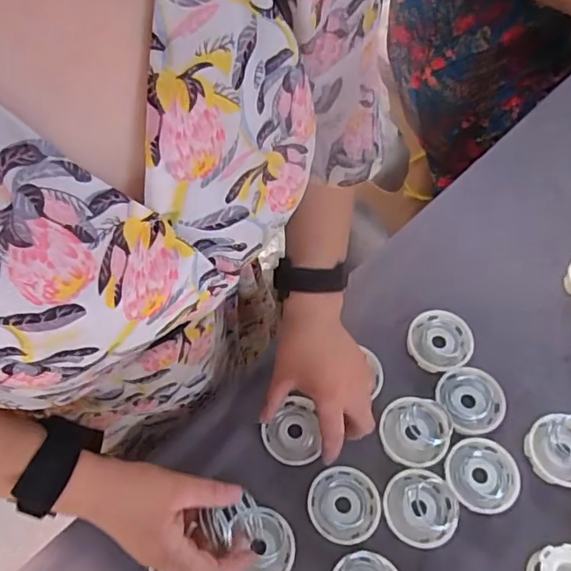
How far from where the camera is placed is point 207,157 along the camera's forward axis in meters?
0.261

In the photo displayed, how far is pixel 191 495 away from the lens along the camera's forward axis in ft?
1.240

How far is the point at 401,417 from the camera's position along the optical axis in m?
0.530

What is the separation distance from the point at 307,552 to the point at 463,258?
0.341 meters

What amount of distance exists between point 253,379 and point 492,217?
32.4cm

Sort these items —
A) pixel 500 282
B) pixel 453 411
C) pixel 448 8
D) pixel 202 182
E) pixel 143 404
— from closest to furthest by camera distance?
pixel 202 182 → pixel 143 404 → pixel 453 411 → pixel 500 282 → pixel 448 8

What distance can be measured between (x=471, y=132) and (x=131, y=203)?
76.3 centimetres

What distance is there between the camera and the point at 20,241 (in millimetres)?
210

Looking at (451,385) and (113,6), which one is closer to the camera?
(113,6)

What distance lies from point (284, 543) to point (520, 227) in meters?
0.414

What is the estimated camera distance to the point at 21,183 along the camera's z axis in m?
0.207

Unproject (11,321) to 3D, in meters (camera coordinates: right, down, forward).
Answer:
(-0.119, 0.016, 0.230)

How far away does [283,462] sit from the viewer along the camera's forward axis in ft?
1.669

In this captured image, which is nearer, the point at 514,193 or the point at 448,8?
the point at 514,193

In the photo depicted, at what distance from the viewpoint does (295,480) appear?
0.500 meters

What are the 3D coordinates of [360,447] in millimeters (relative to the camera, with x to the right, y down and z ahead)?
(70, 152, 529)

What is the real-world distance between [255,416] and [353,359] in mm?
121

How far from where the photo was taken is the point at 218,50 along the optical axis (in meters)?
0.238

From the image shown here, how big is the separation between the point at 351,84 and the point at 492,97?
1.847 ft

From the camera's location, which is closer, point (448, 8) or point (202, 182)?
point (202, 182)

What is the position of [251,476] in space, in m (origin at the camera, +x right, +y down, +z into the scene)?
(-0.031, 0.174, 0.504)

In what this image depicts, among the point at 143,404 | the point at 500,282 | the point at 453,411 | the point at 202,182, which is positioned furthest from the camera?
the point at 500,282

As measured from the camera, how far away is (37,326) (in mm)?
238
